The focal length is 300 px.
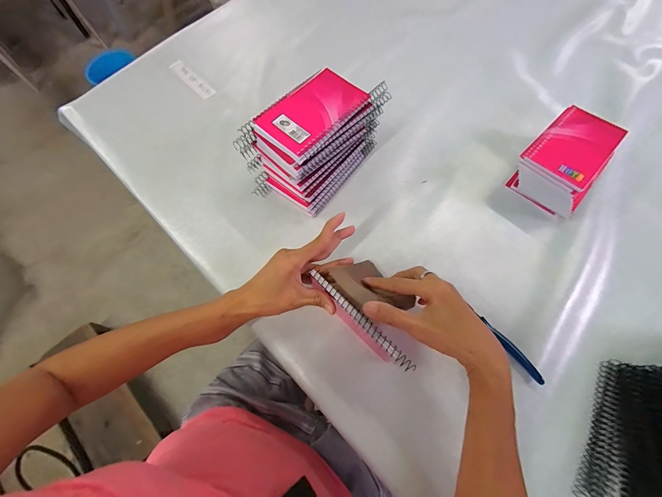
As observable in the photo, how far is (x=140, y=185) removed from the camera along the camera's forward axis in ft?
1.649

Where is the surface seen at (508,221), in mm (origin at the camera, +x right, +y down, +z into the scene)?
(264, -41, 451)

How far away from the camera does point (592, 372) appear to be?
1.187ft

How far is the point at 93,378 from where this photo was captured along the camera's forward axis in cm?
32.4

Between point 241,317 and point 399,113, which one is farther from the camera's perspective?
point 399,113

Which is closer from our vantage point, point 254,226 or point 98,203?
point 254,226

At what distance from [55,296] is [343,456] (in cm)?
156.2

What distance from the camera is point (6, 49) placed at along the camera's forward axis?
182.9 centimetres

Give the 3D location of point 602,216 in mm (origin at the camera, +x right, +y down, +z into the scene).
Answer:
(400, -47, 446)

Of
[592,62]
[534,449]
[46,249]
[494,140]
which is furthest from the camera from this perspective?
[46,249]

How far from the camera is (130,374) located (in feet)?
1.127

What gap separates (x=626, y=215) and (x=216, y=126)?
0.667 meters

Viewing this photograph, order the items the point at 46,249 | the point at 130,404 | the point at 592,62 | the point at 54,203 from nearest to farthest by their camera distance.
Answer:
1. the point at 592,62
2. the point at 130,404
3. the point at 46,249
4. the point at 54,203

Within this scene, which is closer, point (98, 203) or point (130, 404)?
point (130, 404)

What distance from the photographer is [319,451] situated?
460mm

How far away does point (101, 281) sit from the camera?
136.8 cm

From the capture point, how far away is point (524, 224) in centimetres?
44.4

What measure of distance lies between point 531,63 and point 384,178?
1.275ft

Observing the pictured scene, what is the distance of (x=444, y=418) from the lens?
34.4 cm

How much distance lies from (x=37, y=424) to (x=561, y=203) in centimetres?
68.0

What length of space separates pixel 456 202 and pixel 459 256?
0.093m

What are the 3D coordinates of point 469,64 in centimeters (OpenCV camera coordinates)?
(25.5, -33.9, 55.6)

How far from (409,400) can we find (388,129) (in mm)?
409
